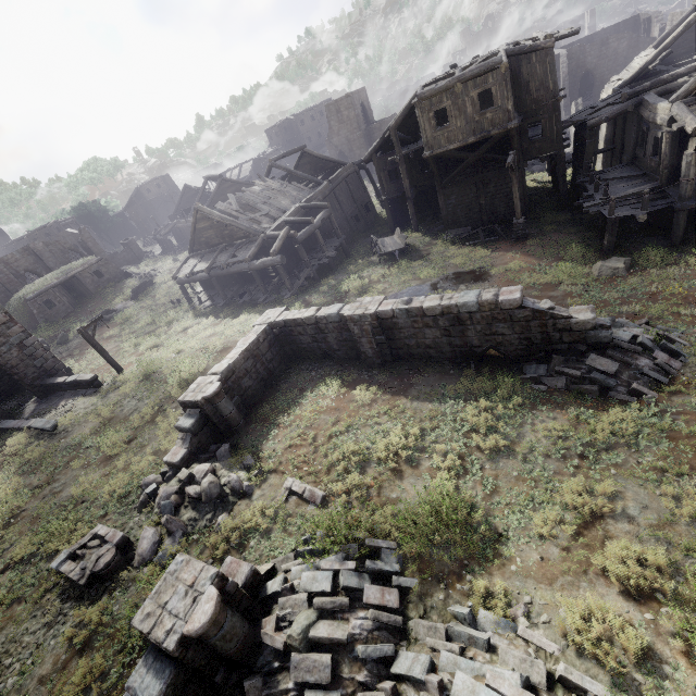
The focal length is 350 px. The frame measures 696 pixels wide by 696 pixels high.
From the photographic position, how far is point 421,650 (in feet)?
20.0

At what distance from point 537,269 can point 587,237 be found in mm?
4083

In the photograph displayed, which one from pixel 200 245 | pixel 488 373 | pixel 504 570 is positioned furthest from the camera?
pixel 200 245

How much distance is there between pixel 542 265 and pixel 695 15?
16.4m

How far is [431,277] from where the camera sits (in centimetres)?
1978

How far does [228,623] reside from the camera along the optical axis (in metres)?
6.39

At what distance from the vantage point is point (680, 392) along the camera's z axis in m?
8.88

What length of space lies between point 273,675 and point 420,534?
12.1ft

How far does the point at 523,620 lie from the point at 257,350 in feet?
39.4

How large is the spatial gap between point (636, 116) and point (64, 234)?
2528 inches

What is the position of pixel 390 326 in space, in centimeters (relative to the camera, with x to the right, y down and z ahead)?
(160, -79, 1298)

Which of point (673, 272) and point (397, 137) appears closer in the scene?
point (673, 272)

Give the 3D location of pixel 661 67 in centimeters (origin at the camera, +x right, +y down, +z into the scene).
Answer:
(1954, -1744, 2167)

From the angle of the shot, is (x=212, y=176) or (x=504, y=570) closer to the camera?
(x=504, y=570)

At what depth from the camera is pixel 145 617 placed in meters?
6.37

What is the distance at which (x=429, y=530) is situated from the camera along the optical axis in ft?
25.3

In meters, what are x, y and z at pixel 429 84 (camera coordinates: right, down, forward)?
(4.80, -15.62, 20.61)

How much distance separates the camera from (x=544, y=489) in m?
7.95

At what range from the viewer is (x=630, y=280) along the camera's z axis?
13.6m

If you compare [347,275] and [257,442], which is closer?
[257,442]

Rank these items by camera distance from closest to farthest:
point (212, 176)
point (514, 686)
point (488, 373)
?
point (514, 686)
point (488, 373)
point (212, 176)

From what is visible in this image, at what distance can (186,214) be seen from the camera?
142 feet

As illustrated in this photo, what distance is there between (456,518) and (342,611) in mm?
2897
